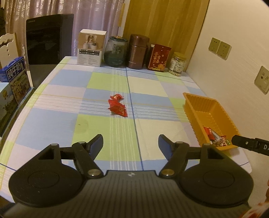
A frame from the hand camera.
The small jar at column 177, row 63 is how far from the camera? 71 centimetres
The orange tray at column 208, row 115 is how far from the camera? 49 centimetres
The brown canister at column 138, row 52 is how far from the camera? 65 centimetres
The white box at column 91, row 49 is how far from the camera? 57 centimetres
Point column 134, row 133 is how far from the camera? 36 centimetres
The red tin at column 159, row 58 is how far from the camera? 68 centimetres
